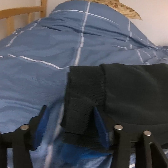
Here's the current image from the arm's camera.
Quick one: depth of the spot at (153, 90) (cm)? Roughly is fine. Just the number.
14

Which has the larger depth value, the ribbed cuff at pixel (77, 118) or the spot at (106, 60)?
spot at (106, 60)

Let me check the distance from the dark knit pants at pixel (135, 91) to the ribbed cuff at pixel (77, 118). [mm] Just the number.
90

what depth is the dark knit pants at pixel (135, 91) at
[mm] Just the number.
134

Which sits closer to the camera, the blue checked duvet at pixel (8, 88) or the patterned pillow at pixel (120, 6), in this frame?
blue checked duvet

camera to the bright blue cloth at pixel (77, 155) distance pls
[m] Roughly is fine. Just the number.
0.13

